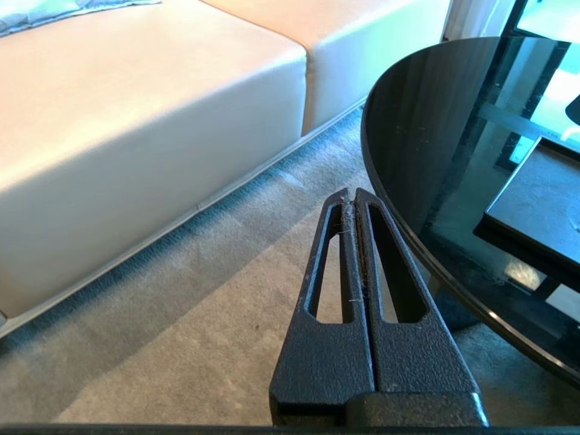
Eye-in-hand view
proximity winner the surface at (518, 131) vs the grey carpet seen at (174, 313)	the surface at (518, 131)
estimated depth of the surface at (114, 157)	678 mm
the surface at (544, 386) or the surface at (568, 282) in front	the surface at (568, 282)
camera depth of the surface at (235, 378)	795 mm
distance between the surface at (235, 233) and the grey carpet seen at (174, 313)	269 mm
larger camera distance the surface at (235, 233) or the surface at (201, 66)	the surface at (235, 233)
